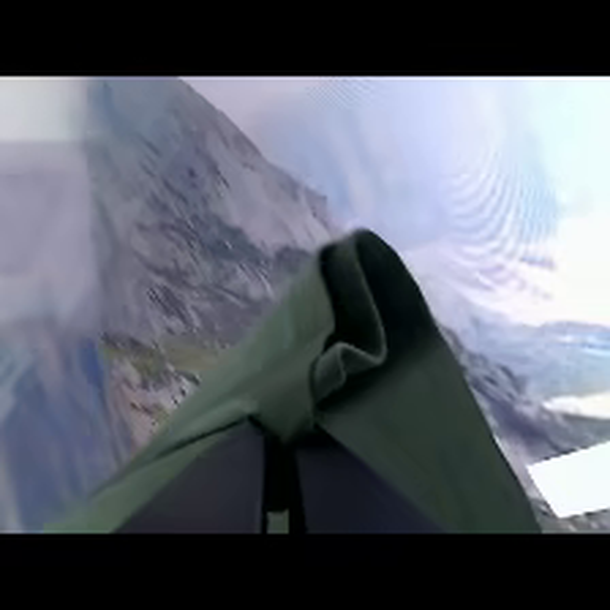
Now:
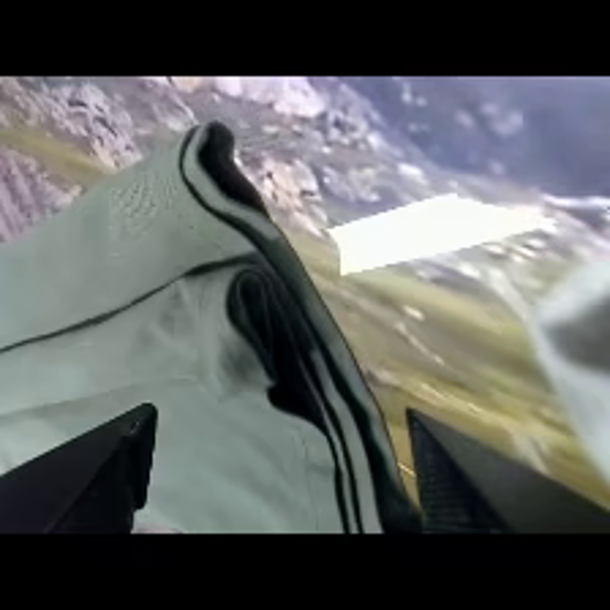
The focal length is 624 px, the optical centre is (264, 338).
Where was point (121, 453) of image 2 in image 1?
on the gripper
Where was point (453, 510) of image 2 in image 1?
on the gripper
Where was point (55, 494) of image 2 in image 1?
on the gripper
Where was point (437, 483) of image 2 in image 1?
on the gripper
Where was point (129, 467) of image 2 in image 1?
on the gripper
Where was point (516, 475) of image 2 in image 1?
on the gripper
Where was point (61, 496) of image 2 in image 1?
on the gripper
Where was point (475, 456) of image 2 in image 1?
on the gripper
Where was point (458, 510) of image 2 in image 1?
on the gripper
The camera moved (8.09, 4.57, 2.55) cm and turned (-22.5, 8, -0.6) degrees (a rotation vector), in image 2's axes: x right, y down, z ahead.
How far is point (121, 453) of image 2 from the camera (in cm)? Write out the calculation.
In image 1: it moves with the camera, so can't triangulate
Estimated depth ~ 16.8 cm
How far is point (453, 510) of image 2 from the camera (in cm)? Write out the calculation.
In image 1: it moves with the camera, so can't triangulate
Estimated depth ~ 15.9 cm
